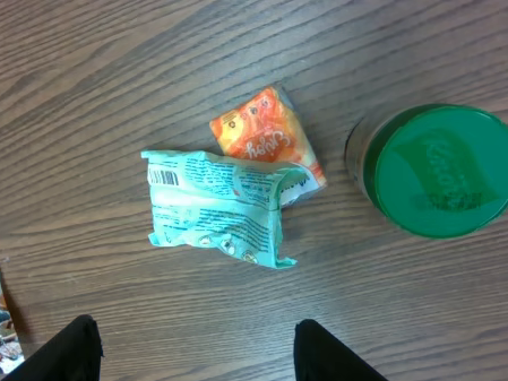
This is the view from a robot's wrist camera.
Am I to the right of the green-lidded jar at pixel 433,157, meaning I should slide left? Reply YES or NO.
NO.
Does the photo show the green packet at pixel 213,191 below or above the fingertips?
Above.
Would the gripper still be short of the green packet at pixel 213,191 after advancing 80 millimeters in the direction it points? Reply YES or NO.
YES.
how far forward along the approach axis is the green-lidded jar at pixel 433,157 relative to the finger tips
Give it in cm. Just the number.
9.8
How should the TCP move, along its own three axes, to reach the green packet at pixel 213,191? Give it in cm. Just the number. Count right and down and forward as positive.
(0.4, 2.6, 15.8)
